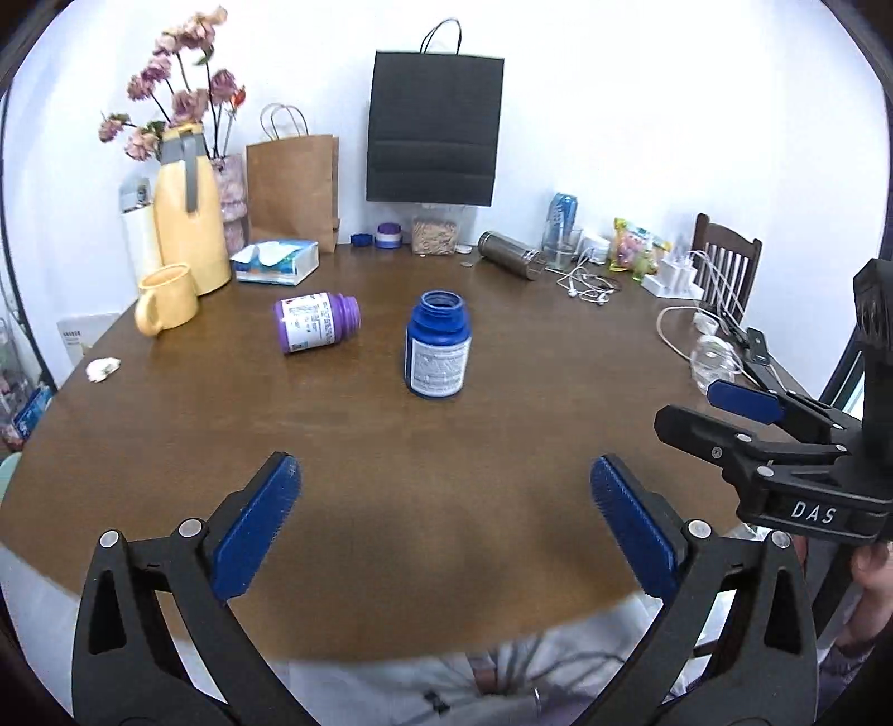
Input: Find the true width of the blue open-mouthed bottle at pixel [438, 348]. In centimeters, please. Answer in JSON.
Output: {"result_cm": 6.1}
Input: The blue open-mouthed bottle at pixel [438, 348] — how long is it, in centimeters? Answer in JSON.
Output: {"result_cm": 10.6}
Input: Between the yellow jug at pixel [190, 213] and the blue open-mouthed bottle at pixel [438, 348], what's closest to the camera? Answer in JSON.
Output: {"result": "blue open-mouthed bottle"}
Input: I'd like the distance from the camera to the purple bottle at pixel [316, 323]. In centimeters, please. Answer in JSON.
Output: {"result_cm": 36.6}
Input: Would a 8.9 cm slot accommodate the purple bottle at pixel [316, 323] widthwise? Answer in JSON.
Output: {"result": true}
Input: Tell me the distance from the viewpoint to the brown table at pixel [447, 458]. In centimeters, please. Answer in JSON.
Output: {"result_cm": 28.8}
